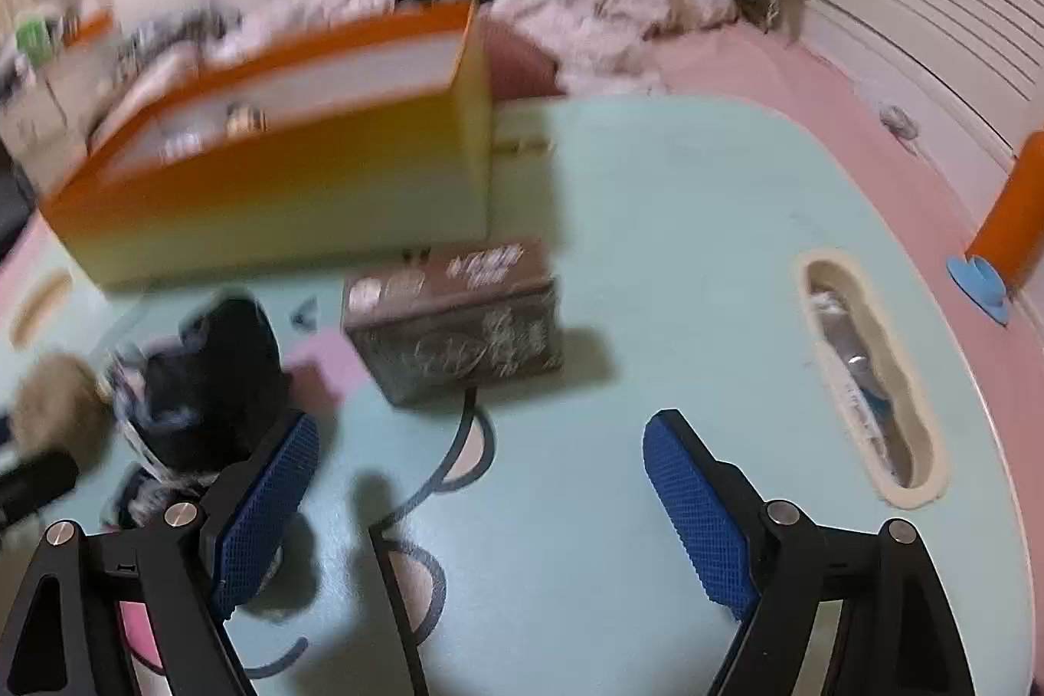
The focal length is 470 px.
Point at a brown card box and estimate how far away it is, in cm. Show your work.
Position in the image: (458, 321)
Edges: (351, 345), (556, 293)
Apparent size = sqrt((556 - 351)**2 + (345 - 293)**2) = 211 px
Physical size ~ 5.2 cm
Distance from the camera = focal length * physical size / apparent size = 470 * 5.2 / 211 = 11.6 cm
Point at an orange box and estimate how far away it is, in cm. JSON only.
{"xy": [297, 191], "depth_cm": 16.0}
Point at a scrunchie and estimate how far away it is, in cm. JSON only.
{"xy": [213, 382], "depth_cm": 11.0}
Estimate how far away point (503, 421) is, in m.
0.130
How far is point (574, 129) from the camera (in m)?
0.230
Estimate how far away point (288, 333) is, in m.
0.167
